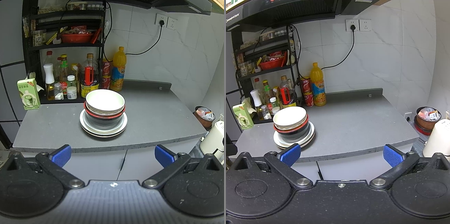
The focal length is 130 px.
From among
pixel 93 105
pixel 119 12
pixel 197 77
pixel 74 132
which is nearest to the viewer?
pixel 93 105

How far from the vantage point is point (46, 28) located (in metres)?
0.537

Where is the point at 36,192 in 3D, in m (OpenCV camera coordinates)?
(-0.037, 0.039, 0.045)

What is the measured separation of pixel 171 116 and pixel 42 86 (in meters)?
0.822

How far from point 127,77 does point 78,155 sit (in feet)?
2.002

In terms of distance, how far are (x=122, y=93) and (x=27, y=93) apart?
0.560 meters

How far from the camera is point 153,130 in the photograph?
0.566 meters

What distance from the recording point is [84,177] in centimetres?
64.0

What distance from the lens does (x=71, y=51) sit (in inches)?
26.48

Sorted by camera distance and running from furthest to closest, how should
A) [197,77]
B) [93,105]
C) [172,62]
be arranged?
[197,77] → [172,62] → [93,105]

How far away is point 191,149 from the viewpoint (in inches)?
26.72

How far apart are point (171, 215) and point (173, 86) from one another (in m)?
1.090

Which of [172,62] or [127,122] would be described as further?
[172,62]

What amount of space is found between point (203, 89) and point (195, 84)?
0.170 meters

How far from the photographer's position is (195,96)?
1.099m

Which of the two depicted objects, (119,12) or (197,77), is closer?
(119,12)

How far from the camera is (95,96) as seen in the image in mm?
502

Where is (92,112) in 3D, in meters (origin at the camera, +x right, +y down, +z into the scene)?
(-0.071, 0.001, 0.454)

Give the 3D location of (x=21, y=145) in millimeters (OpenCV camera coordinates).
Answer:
(-371, 133, 412)

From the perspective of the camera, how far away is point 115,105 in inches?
18.56

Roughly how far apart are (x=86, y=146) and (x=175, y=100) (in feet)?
2.246

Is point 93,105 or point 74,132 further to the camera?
point 74,132

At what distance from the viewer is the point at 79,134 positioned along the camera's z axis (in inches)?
19.89
